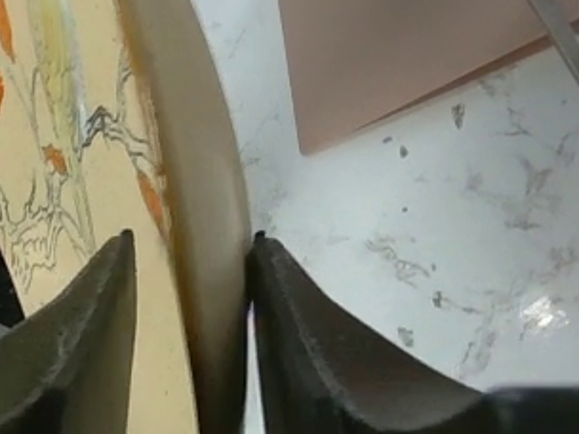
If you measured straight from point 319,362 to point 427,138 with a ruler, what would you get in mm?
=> about 278 millimetres
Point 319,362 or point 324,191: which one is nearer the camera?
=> point 319,362
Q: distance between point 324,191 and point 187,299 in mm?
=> about 282 millimetres
